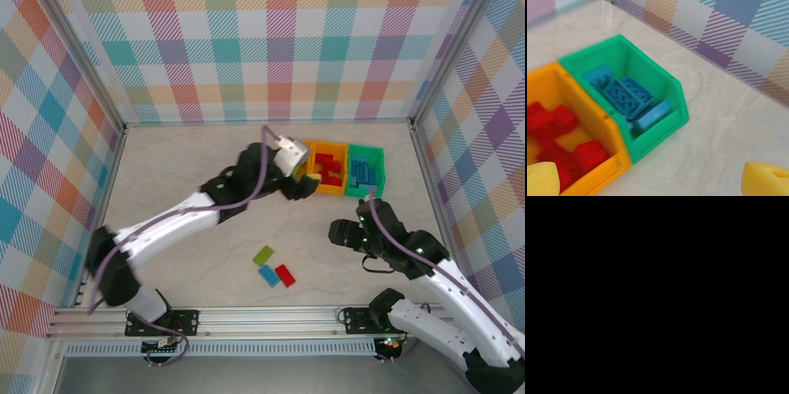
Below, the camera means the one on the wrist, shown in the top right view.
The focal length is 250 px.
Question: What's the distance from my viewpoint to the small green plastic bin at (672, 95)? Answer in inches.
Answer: ~15.5 in

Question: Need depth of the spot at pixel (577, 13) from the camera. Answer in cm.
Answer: ~56.8 cm

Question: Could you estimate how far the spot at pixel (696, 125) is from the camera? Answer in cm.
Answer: ~43.6 cm

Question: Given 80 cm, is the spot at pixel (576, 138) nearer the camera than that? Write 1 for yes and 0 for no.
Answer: 1

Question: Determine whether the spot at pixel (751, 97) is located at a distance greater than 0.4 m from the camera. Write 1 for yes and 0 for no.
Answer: 1

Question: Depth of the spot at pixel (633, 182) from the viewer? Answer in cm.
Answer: ~35.4 cm

